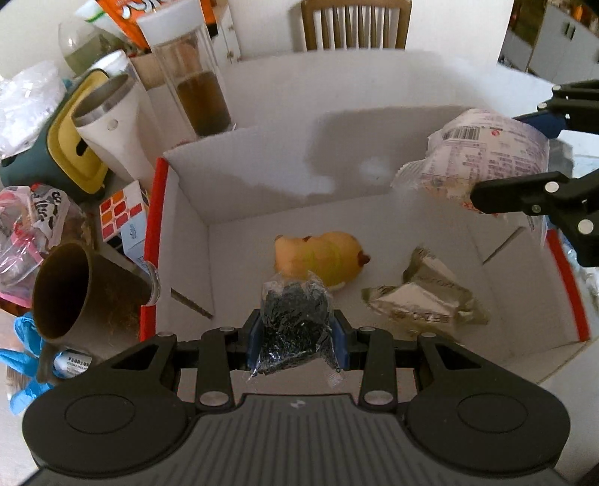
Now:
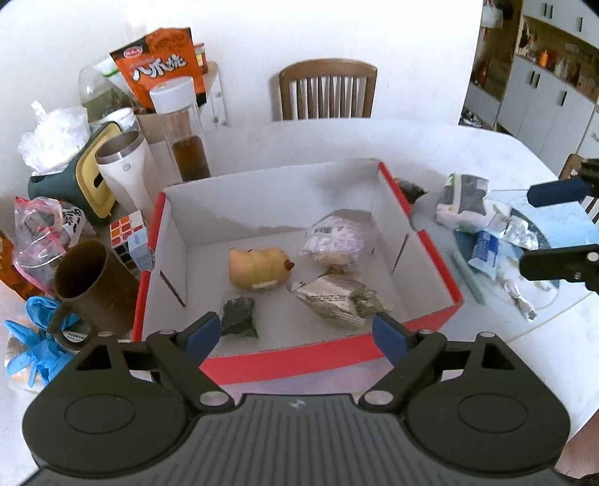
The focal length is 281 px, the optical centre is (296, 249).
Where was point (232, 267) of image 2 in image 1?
[281, 265]
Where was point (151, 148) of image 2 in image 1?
[150, 95]
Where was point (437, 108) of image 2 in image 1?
[474, 47]
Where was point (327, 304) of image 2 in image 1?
[421, 323]
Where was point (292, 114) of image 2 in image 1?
[317, 47]
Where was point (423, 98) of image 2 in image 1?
[460, 35]
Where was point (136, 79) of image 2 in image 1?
[126, 17]
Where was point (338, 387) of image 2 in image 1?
hidden
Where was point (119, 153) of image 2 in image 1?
[101, 108]
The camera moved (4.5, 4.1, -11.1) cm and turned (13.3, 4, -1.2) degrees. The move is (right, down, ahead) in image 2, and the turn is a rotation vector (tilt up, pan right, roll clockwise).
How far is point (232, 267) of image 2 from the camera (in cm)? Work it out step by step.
In image 1: (281, 265)
Lens distortion: small
Corrected for the turn = (281, 265) rotated by (-13.3, -4, 1.2) degrees = (259, 332)
Parallax in y = 332 − 267 = 65 px
Pixels from centre = 332 − 249 = 83 px
Depth = (focal length × move down − pixels from centre × move ahead) / parallax = (281 × 4.1 − 83 × (-11.1)) / 65 = (1152.1 − (-921.3)) / 65 = 2073.4 / 65 = 31.9 cm
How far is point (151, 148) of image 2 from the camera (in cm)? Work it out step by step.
In image 1: (150, 95)
Lens distortion: too large to triangulate
Estimated depth ≈ 58.8 cm
